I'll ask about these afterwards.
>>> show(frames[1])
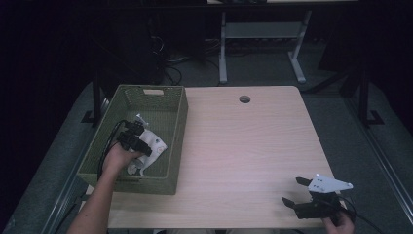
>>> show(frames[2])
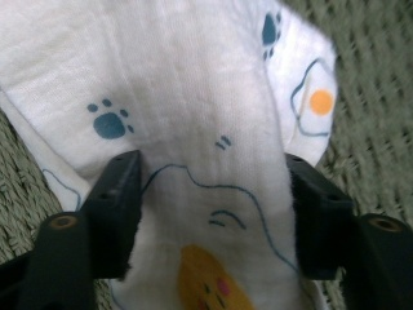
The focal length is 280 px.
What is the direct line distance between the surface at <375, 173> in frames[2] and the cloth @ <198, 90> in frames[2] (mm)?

about 108 millimeters

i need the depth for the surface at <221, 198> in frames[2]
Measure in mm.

about 86 millimeters

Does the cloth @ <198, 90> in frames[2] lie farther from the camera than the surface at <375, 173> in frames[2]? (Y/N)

N

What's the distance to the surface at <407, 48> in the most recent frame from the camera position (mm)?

about 140 millimeters

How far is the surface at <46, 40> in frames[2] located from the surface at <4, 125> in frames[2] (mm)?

about 56 millimeters

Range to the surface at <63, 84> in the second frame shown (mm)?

about 97 millimeters

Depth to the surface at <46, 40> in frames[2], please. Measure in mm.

about 92 millimeters

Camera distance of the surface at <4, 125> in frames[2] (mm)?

about 123 millimeters

